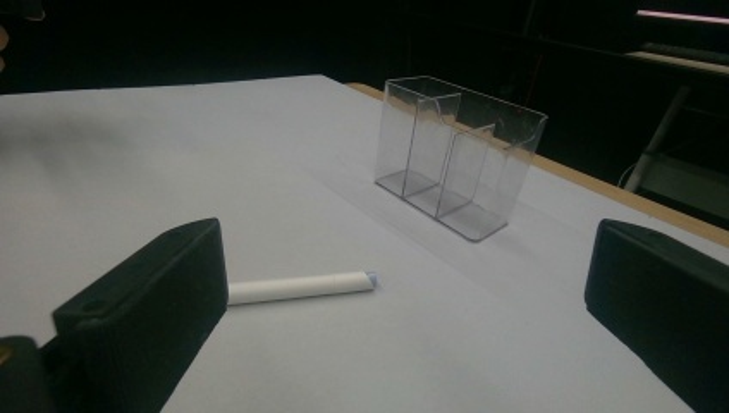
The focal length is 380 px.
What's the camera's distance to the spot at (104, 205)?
0.292 meters.
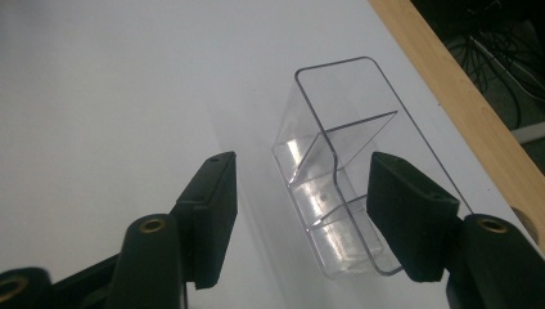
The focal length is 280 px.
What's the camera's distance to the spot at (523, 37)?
1.686 meters.
